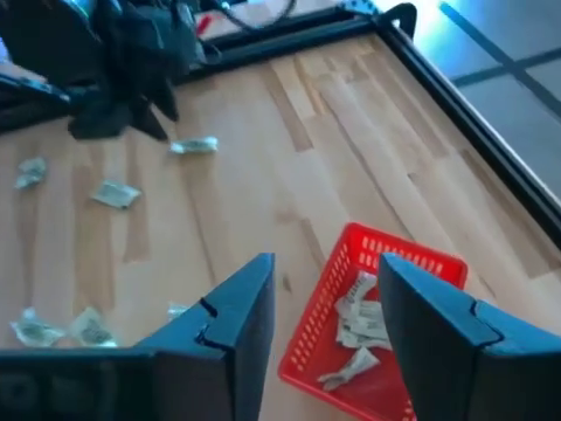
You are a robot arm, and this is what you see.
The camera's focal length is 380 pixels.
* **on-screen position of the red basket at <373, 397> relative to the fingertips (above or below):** below
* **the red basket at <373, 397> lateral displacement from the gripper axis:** right 5.2 cm
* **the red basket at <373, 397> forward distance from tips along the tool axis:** 15.0 cm
